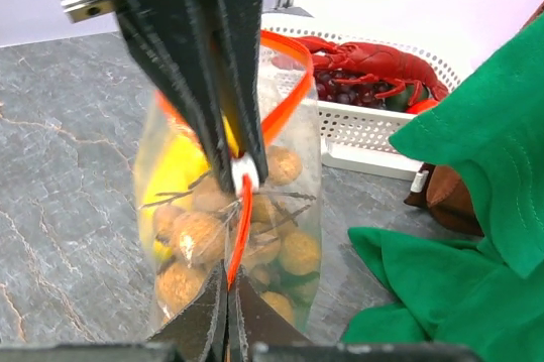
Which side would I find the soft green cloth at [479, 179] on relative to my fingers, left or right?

right

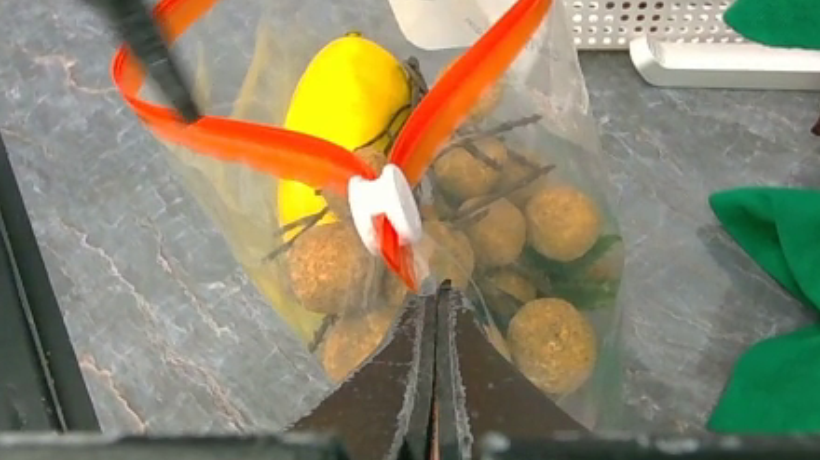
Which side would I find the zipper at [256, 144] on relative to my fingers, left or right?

left

